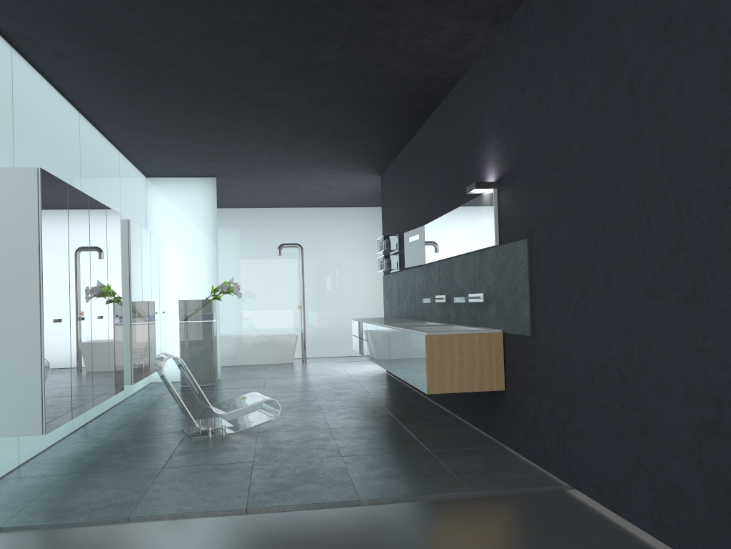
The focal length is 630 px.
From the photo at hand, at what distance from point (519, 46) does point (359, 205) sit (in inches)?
421

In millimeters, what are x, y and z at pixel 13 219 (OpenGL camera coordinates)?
(-2903, 565, -5225)

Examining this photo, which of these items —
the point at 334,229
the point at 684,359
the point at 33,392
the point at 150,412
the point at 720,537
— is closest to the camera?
the point at 720,537

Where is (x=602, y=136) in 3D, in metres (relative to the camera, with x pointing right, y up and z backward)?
(1.50, 0.96, -4.00)

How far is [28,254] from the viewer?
5237mm

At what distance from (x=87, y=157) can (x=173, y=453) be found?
415cm

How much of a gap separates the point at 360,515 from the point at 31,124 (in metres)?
4.89

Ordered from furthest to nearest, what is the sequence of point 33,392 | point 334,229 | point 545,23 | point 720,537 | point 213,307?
point 334,229, point 213,307, point 33,392, point 545,23, point 720,537

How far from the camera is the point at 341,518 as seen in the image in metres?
4.11

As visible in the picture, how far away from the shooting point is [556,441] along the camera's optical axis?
479 cm

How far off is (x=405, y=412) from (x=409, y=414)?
159mm

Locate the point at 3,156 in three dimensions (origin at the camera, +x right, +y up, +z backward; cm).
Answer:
(-314, 114, -549)

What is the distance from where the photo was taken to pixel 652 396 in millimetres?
3542

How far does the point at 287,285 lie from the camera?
15.8 meters

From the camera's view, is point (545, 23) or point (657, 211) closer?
point (657, 211)

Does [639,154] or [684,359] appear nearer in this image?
[684,359]

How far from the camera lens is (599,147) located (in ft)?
13.3

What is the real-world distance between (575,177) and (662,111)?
3.32ft

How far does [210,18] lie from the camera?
209 inches

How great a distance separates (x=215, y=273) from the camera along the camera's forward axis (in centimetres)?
1178

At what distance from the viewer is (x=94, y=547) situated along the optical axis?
374cm

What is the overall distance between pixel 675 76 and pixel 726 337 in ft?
4.48
